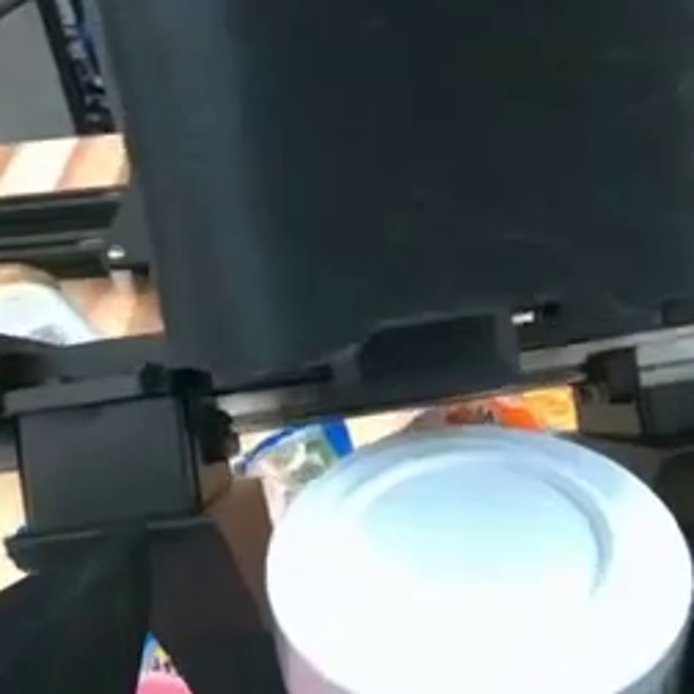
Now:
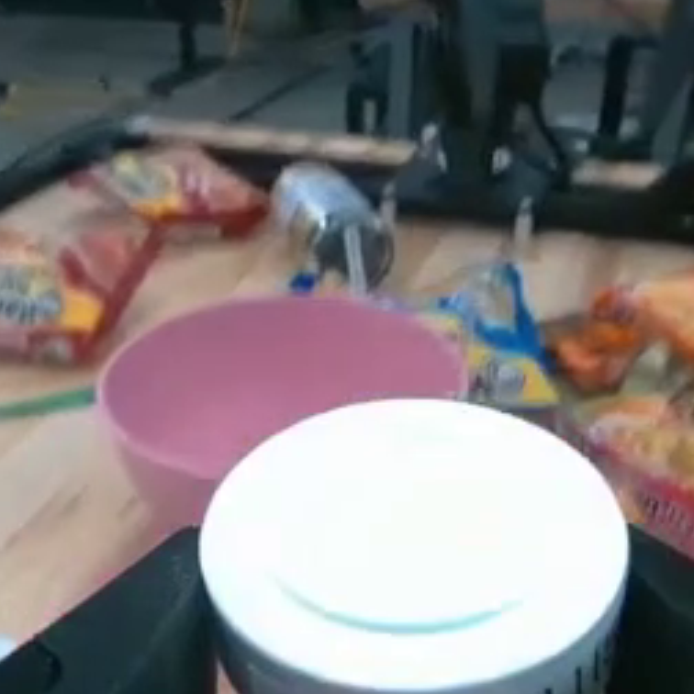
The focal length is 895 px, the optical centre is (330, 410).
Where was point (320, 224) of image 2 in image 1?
hidden
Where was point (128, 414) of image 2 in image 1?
out of view
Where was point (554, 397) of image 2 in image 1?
hidden
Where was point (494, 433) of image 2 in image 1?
moved
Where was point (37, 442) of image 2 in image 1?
out of view
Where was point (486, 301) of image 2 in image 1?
hidden
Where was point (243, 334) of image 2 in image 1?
out of view
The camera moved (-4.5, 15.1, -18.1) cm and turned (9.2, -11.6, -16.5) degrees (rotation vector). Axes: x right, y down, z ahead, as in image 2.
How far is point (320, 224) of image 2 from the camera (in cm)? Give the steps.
Same point in image 1: hidden, so can't triangulate
Depth by eye ≈ 57.9 cm
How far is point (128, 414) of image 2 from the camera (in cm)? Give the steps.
Same point in image 1: out of view, so can't triangulate
Depth by eye ≈ 37.0 cm
